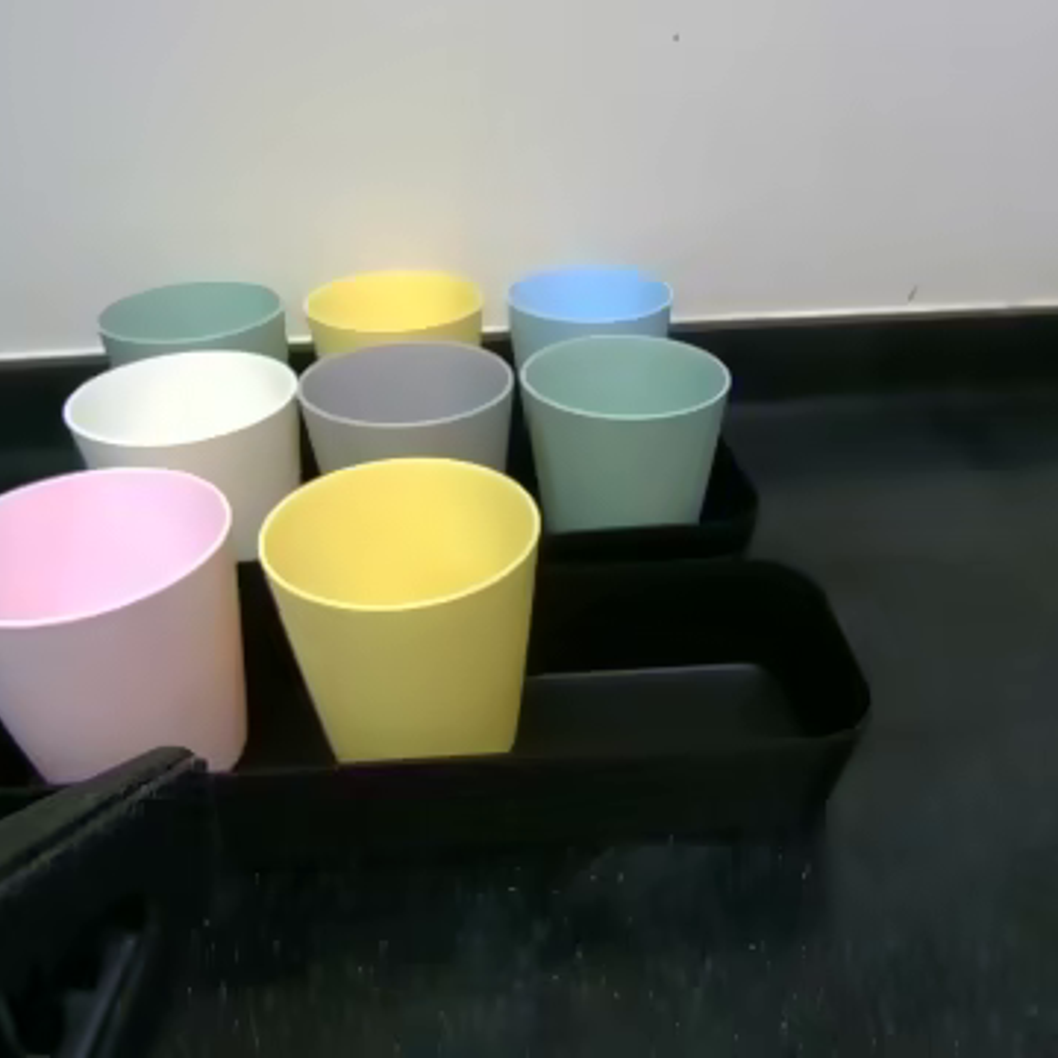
Name the side of the white cup at pixel (189, 412) where the yellow cup at pixel (398, 545) isn't, right or left.
[1] right [2] left
=> 2
Knock the white cup at pixel (189, 412) into the yellow cup at pixel (398, 545): which way does the yellow cup at pixel (398, 545) go on camera, left or right?
[1] left [2] right
=> 2
In pixel coordinates with the origin at the top-left and y increasing downward, which has the larger y value: the pink cup at pixel (72, 583) or the white cup at pixel (189, 412)?
[1] the white cup [2] the pink cup
=> 2
Suppose the tray at pixel (692, 706) moved straight down the image without any sideways drift. Would it end up in the left half of the frame?
[1] no [2] yes
=> 1
